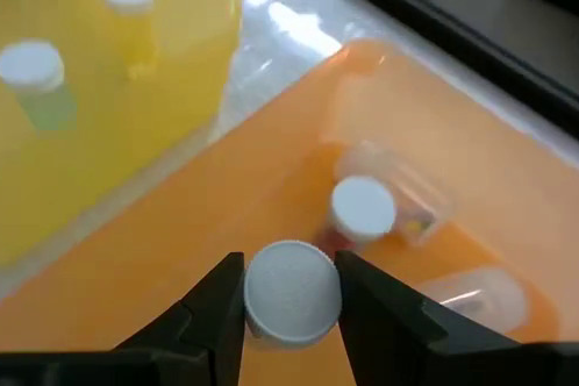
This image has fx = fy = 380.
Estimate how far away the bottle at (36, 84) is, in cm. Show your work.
True size: about 2.6 cm
Endpoints: (17, 98), (63, 66)
Size in the image = sqrt((63 - 17)^2 + (98 - 66)^2) = 56 px
Distance = focal length * true size / size in the image = 380 * 2.6 / 56 = 17.6 cm
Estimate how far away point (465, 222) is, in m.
0.213
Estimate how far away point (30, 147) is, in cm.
16.2
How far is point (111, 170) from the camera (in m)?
0.218
